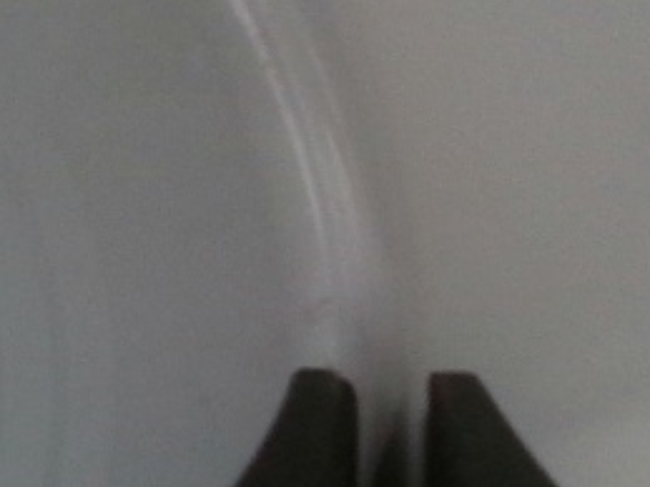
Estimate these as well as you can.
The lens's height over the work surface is 13 centimeters.
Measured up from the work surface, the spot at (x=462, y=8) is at 0 centimeters.
